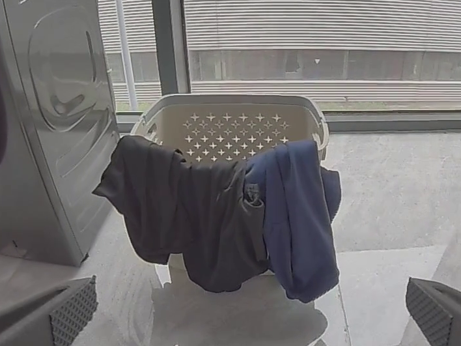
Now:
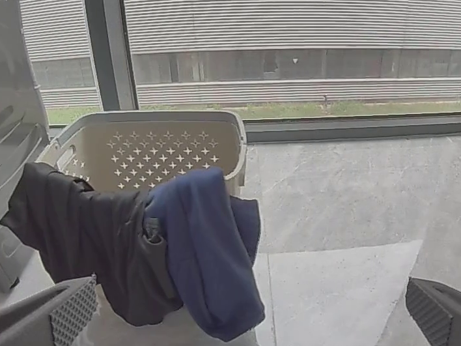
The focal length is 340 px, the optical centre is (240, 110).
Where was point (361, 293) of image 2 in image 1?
[415, 266]
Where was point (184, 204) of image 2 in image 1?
[282, 171]
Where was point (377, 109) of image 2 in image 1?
[416, 104]
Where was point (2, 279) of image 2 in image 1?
[74, 253]
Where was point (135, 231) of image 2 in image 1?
[236, 196]
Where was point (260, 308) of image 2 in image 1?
[335, 272]
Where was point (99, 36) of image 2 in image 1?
[162, 28]
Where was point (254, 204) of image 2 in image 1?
[336, 175]
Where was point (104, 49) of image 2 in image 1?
[167, 40]
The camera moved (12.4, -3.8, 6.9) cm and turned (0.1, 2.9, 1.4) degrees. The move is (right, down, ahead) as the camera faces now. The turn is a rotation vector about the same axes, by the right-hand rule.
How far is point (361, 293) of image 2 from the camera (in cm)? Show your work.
Match in image 1: (415, 266)
Lens distortion: too large to triangulate
Depth ≈ 66.8 cm
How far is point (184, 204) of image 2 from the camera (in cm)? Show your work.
Match in image 1: (282, 171)
Lens distortion: small
Without the rotation = (282, 171) rotated by (-0.1, -2.9, -1.4) degrees = (266, 170)
Shift in x = 266 - 184 = 82 px
Pixels from centre = 266 - 240 = 26 px
Depth = (focal length × move right - pixels from centre × move ahead) / shift = (340 × 12.4 - 26 × 6.9) / 82 = (4216 - 179.4) / 82 = 4036.6 / 82 = 49.2 cm
